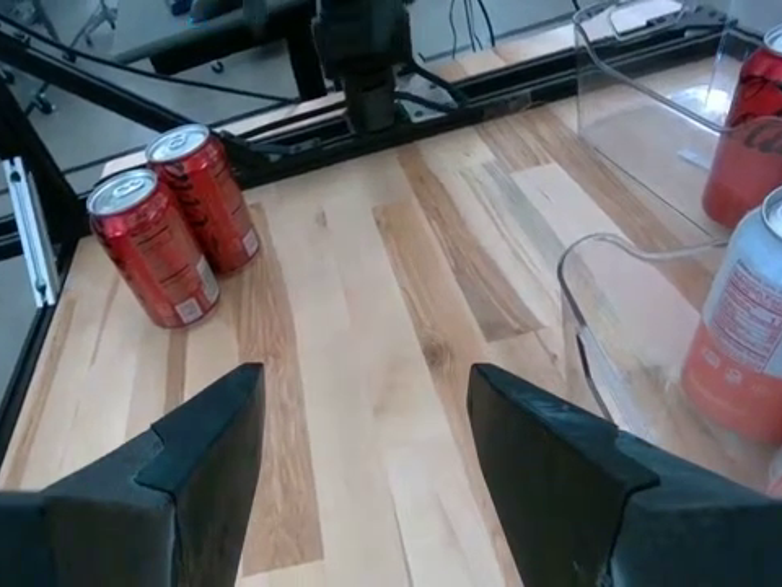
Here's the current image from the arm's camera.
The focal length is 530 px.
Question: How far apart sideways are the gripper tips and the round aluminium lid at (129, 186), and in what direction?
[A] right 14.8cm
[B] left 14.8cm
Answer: [B]

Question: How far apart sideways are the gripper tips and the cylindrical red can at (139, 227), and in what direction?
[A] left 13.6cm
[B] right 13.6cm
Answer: [A]

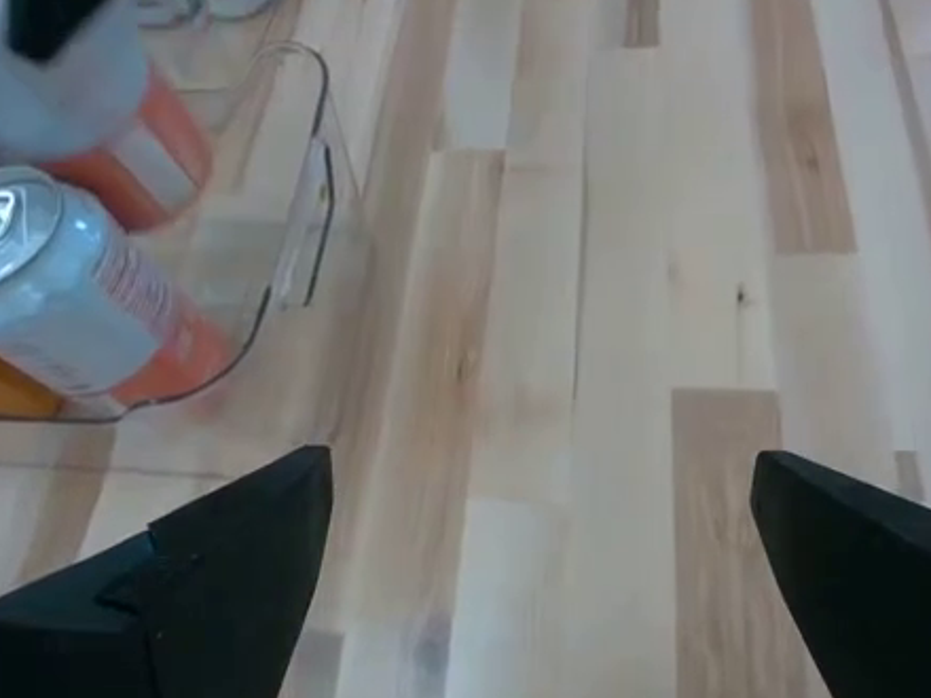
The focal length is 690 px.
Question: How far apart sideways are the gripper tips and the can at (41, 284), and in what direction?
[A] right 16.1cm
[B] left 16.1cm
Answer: [B]

